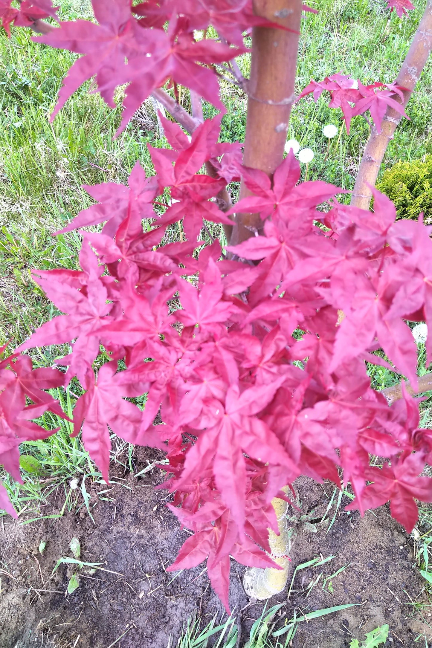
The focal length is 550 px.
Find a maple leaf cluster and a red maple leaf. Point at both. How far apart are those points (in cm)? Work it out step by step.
Maple leaf cluster: pixel (357, 97), depth ≈ 62.9 cm
Red maple leaf: pixel (76, 315), depth ≈ 38.3 cm
Difference across the image ≈ 36.0 cm
Depth difference = 62.9 − 38.3 = 24.6 cm
Distance = √(difference across the image² + depth difference²) = √(36.0² + 24.6²) = 43.6 cm
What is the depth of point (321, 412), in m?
0.349
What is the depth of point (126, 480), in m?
0.757
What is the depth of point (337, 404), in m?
0.352
